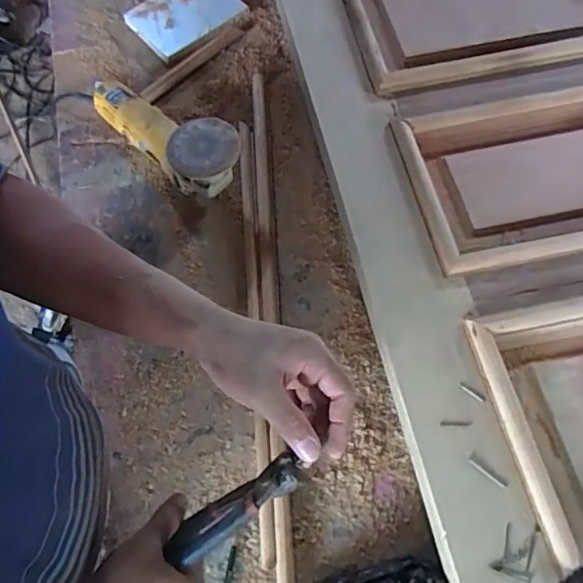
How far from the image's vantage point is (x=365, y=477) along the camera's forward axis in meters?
0.625

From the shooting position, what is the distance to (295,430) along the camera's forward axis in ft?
1.393

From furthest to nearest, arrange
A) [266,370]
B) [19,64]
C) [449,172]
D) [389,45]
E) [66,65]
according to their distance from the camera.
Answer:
1. [19,64]
2. [66,65]
3. [389,45]
4. [449,172]
5. [266,370]

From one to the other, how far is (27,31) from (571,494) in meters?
2.429

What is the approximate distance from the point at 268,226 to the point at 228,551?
1.325 ft

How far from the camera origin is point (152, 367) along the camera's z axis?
2.206ft

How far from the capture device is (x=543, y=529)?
1.709ft

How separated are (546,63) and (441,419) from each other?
20.56 inches

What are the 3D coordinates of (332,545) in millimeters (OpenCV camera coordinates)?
(43, 277, 598)

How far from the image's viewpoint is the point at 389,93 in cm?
73.6

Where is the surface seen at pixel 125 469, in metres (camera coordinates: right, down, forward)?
(-0.196, 0.208, 0.622)

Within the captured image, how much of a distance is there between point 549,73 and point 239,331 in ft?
1.991

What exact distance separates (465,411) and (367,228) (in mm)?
237

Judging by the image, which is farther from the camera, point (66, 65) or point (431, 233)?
point (66, 65)

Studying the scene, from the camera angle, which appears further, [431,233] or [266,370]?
[431,233]

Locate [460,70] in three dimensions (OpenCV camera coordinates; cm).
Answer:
(22.5, -29.7, 73.9)

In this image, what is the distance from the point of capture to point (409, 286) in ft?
2.041

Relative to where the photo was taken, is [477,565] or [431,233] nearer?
[477,565]

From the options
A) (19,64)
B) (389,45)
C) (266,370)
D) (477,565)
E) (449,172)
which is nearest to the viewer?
(266,370)

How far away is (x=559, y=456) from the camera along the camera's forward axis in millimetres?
560

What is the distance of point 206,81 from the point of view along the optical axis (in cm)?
86.8

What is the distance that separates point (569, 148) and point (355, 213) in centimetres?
29.0

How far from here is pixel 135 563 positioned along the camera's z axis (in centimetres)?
43.4
